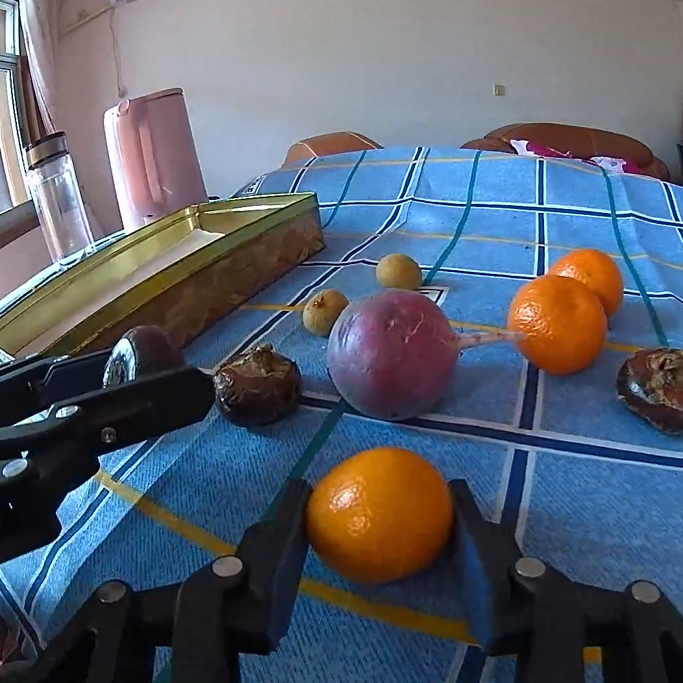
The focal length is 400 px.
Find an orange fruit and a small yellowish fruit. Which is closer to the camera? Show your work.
Orange fruit: pixel (378, 516), depth ≈ 9.2 cm
Small yellowish fruit: pixel (321, 311), depth ≈ 21.1 cm
Comparison: 9.2 < 21.1
Closer to the camera: orange fruit
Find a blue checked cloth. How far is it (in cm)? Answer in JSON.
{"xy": [350, 660], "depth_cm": 8.9}
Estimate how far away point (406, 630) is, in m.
0.095
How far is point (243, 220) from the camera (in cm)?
39.0
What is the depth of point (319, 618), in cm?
9.9
